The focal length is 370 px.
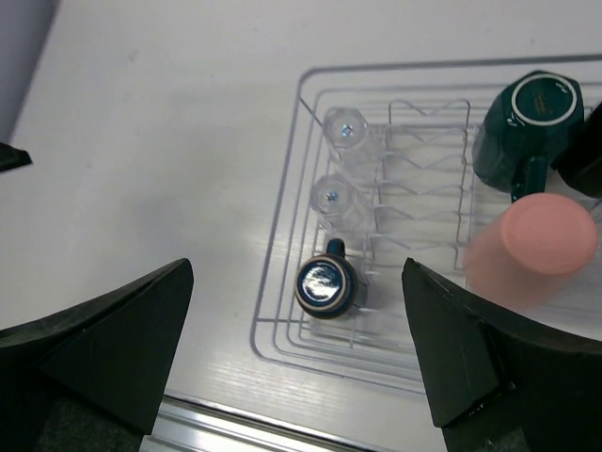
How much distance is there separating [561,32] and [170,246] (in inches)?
22.68

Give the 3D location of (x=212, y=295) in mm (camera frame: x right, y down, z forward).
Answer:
(-129, 95, 494)

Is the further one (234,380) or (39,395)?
(234,380)

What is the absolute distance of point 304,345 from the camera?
0.44 meters

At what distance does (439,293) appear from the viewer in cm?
10.6

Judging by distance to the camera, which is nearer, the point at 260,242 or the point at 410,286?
the point at 410,286

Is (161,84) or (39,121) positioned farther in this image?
(39,121)

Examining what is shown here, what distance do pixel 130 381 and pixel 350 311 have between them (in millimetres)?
351

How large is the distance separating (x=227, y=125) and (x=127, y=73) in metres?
0.25

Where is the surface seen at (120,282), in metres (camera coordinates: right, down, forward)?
(-0.277, 0.087, 0.543)

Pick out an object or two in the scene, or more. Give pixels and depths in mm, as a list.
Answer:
- salmon cup (536, 247): 253 mm
- black mug (588, 141): 312 mm
- dark green mug (531, 118): 296 mm

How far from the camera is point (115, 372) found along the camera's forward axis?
94 millimetres

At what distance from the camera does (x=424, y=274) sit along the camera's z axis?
0.12 metres

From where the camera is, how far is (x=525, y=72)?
0.44 m

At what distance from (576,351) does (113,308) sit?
0.331 feet

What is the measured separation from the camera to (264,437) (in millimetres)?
424

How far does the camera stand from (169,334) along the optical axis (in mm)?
128

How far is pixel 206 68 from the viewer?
59.9 cm
